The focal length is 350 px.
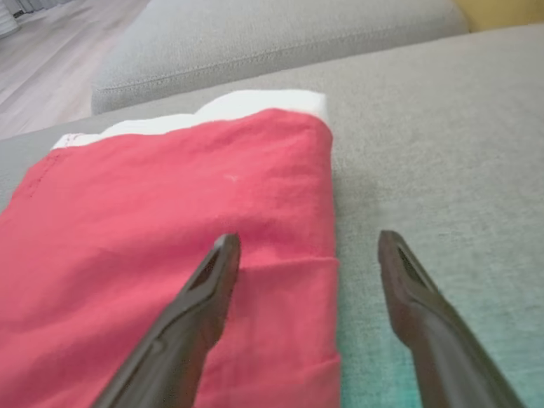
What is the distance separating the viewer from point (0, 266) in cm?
13.6

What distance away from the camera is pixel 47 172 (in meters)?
0.178

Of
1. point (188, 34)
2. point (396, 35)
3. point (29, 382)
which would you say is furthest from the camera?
point (188, 34)

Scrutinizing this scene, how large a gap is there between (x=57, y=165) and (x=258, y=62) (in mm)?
346

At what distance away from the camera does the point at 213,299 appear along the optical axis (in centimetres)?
8.5

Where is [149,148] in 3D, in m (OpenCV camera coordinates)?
(-0.053, -0.024, 0.158)

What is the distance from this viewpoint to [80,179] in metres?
0.161

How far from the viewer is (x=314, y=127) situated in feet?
0.471

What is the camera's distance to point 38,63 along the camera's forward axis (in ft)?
6.332

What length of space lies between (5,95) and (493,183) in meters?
2.067

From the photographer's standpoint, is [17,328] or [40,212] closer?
[17,328]

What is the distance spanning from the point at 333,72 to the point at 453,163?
0.490ft

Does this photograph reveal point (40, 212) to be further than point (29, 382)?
Yes

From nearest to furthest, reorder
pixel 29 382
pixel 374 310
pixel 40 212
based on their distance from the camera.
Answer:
1. pixel 29 382
2. pixel 374 310
3. pixel 40 212

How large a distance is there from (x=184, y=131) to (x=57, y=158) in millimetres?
77

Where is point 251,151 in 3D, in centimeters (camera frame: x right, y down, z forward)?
(-0.8, -2.1, 14.1)

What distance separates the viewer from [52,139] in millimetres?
301

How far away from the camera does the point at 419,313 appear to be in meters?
0.074

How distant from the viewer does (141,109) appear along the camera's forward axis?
308 mm

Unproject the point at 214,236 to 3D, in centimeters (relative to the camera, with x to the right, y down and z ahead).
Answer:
(-1.9, 1.1, 12.0)

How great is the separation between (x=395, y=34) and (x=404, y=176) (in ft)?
1.179

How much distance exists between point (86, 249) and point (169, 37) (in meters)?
0.475

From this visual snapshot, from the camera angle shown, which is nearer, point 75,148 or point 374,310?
point 374,310
